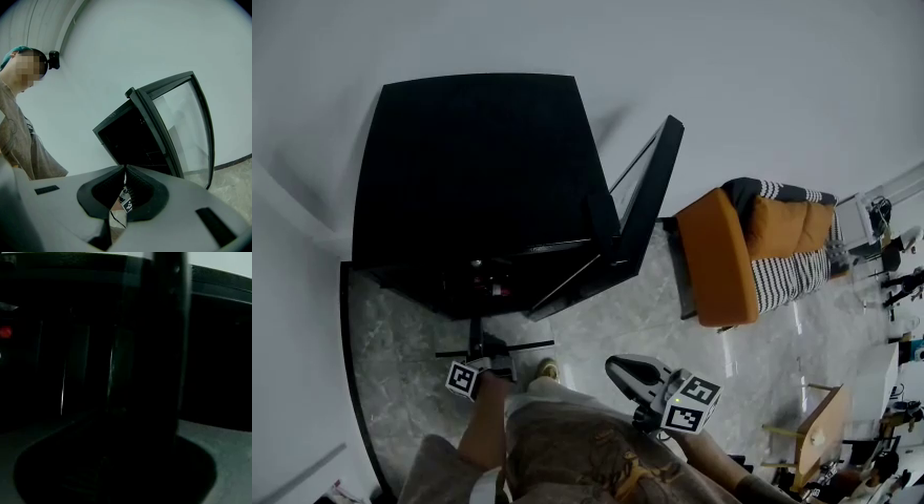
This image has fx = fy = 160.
**does the camera sit more than 6 centimeters from the point at x=232, y=286
Answer yes or no.**
yes

**does the camera sit more than 20 centimeters from the point at x=80, y=357
Answer yes or no.**
yes

**does the camera sit more than 9.9 centimeters from the point at x=216, y=288
Answer yes or no.**
yes

**does the camera sit more than 10 centimeters from the point at x=240, y=303
Answer yes or no.**
yes

**does the camera sit more than 22 centimeters from the point at x=82, y=256
Answer yes or no.**
no

**does the camera sit more than 30 centimeters from the point at x=193, y=278
Answer yes or no.**
no

**Estimate the distance from the camera to the point at x=232, y=268.**
The distance from the camera to the point at x=232, y=268 is 48.6 centimeters.

**Distance from the point at x=232, y=268 to the point at x=80, y=357?**
The actual distance between the point at x=80, y=357 and the point at x=232, y=268 is close to 66.4 centimeters.

